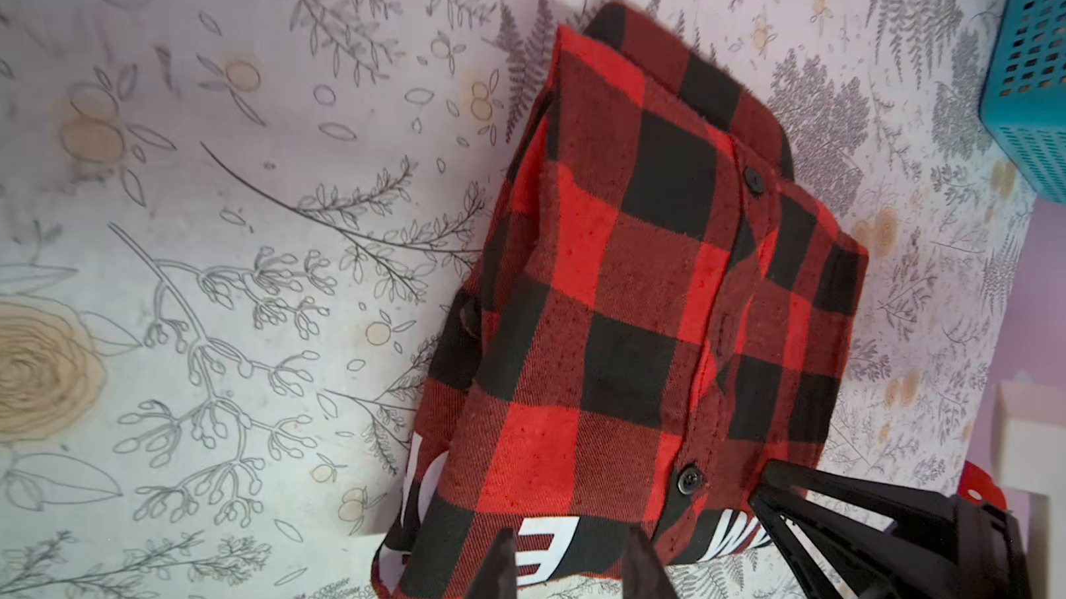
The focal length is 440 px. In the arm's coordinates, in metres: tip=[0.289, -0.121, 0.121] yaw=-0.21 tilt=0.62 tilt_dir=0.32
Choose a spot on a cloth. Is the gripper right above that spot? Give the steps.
Cloth: pixel (642, 351)
Where the gripper would land: (468, 428)
Offset right in the image ≈ 0.069 m
Offset up in the image ≈ 0.015 m
Image right, in the arm's axes = (cos(yaw), sin(yaw)) = (cos(-0.21), sin(-0.21)) = (0.978, -0.208)
Image up, in the arm's axes = (-sin(yaw), cos(yaw)) = (0.208, 0.978)
Move = offset right × image right + offset up × image up = 0.069 × (0.978, -0.208) + 0.015 × (0.208, 0.978) = (0.071, 0.000) m
New position = tip + move = (0.289, -0.121) + (0.071, 0.000) = (0.360, -0.121) m
Distance to move = √(0.071² + 0.000²) = 0.071 m
Lined up (within 0.02 m)? 0.071 ≥ 0.02, so no
